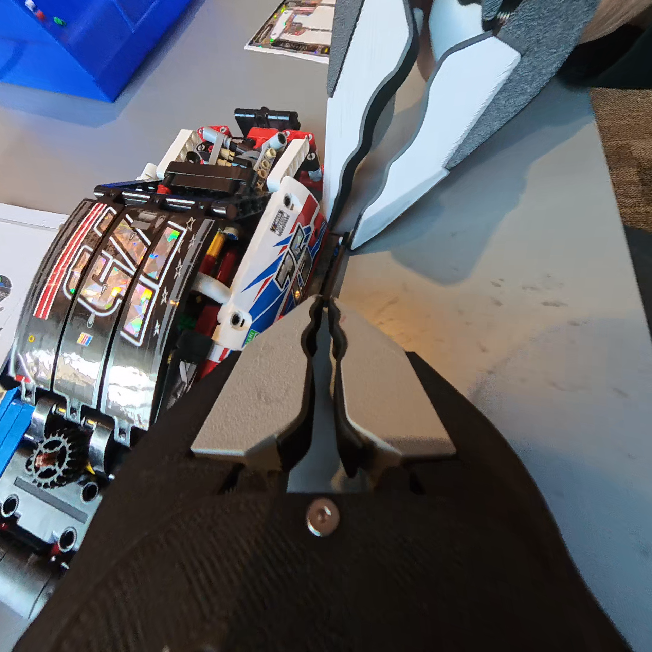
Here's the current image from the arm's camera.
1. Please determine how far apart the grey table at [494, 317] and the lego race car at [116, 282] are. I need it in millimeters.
176 millimeters
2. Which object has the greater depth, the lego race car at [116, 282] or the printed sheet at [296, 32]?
the printed sheet
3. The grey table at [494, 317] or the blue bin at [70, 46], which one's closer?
the grey table
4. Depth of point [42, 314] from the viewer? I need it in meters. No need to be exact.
0.11 meters
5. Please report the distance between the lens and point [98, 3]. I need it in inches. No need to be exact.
9 inches
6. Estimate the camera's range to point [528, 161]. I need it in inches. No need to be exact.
7 inches
